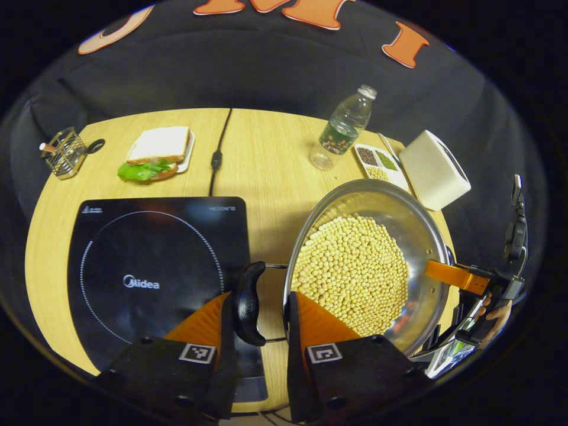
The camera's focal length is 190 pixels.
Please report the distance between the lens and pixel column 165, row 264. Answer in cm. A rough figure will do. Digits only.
17

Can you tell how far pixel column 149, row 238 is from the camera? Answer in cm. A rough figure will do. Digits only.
18

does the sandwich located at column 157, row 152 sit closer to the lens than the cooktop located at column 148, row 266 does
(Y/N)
N

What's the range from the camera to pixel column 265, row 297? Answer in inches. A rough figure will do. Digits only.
9

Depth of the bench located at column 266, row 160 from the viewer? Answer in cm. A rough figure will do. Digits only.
35

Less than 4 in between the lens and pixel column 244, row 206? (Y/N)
N

